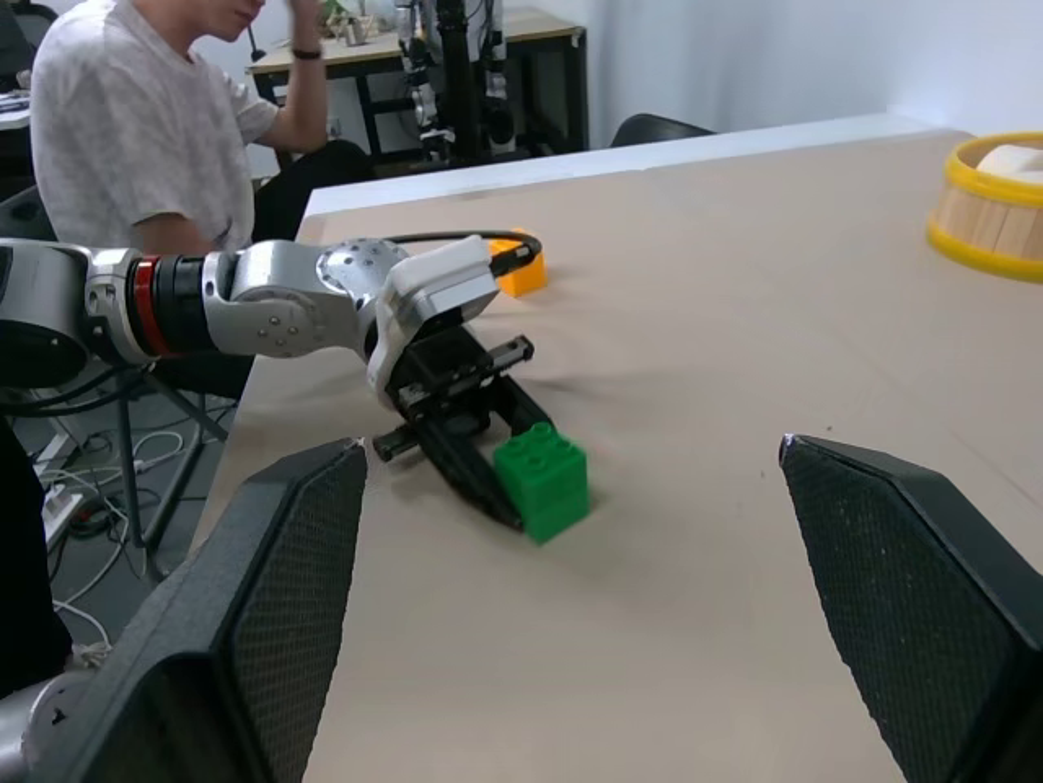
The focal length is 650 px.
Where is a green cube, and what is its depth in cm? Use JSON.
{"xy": [541, 468], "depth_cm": 28.9}
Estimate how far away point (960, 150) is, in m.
0.55
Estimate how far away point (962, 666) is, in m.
0.06
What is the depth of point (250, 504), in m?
0.07
